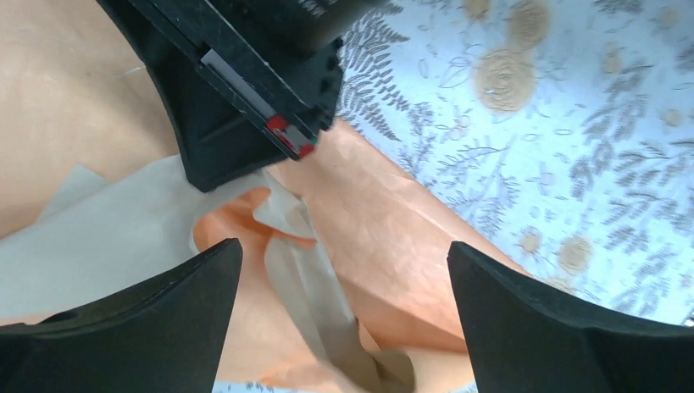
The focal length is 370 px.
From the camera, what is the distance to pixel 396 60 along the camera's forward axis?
244 mm

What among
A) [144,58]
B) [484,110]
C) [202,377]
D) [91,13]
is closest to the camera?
[202,377]

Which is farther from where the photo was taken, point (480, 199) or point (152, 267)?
point (480, 199)

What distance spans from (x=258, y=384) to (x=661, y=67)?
36.8 cm

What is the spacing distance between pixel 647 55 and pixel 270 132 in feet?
0.91

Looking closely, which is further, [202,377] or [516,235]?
[516,235]

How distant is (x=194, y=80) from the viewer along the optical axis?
149mm

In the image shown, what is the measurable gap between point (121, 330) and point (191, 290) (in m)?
0.03

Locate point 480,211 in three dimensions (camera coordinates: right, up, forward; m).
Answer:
(0.098, -0.011, 0.263)

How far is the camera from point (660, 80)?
0.25 meters

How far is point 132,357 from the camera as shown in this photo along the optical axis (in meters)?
0.07

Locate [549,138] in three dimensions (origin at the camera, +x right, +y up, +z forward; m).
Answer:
(0.145, 0.041, 0.257)

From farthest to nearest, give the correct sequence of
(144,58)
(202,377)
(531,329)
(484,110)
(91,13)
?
(484,110) → (91,13) → (144,58) → (202,377) → (531,329)

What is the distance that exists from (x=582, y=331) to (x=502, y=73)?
22.4 cm

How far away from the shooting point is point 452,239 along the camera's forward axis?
0.848ft

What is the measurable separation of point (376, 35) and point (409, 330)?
0.20 meters

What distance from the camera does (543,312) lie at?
77 millimetres

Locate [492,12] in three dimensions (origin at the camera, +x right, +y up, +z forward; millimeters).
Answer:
(98, 123, 242)

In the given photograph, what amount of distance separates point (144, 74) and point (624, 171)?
1.081ft

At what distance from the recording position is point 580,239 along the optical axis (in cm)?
27.0

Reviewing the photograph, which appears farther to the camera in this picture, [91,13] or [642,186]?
[642,186]

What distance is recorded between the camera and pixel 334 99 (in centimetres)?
15.1

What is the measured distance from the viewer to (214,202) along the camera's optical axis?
0.660ft
